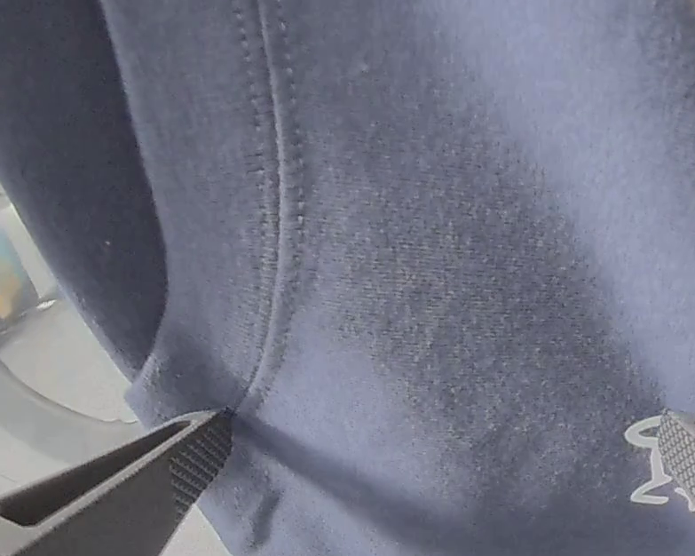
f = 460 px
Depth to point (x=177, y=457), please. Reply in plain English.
The z-distance from the camera to point (x=177, y=457) is 9.2 cm.
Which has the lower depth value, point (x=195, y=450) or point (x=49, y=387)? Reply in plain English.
In the comparison between point (x=195, y=450) and point (x=49, y=387), the closer to the camera is point (x=195, y=450).
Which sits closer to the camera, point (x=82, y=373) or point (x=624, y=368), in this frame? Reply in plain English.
In the comparison between point (x=82, y=373) and point (x=624, y=368), the closer to the camera is point (x=624, y=368).
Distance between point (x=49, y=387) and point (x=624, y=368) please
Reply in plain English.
distance from point (x=49, y=387) to point (x=624, y=368) is roughly 42.7 cm
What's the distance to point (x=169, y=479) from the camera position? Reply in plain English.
The image puts point (x=169, y=479) at a depth of 8.9 cm.
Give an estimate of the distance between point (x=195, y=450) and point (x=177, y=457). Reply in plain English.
Between point (x=195, y=450) and point (x=177, y=457), the distance is 0.6 cm.
